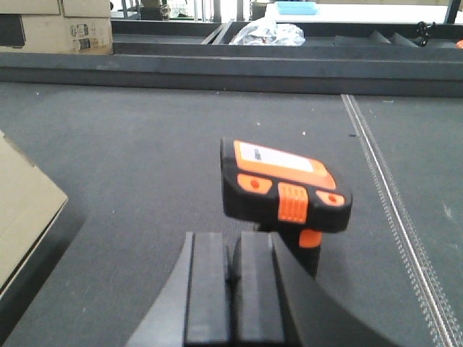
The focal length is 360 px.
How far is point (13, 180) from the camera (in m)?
0.38
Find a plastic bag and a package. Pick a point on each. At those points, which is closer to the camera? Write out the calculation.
Plastic bag: pixel (262, 32), depth ~ 152.6 cm
Package: pixel (34, 25), depth ~ 87.8 cm
Depths: 87.8 < 152.6
Answer: package
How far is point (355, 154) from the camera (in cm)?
60.7
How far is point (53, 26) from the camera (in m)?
0.88
